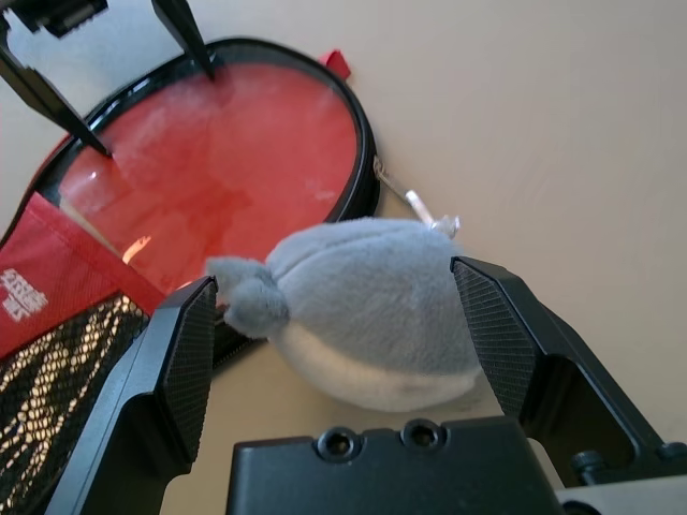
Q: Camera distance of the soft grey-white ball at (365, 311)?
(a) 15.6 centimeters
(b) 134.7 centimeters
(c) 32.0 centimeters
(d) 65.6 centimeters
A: a
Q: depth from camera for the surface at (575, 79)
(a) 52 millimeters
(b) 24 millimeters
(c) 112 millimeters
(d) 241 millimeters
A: d
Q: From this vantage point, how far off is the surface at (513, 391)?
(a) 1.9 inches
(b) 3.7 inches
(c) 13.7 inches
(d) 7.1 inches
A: b
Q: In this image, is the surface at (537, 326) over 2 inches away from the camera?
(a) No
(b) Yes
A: b
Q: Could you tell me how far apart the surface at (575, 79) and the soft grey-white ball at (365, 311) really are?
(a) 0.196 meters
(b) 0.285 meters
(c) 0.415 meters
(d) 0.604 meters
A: a
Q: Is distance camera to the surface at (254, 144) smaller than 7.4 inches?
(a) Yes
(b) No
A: b
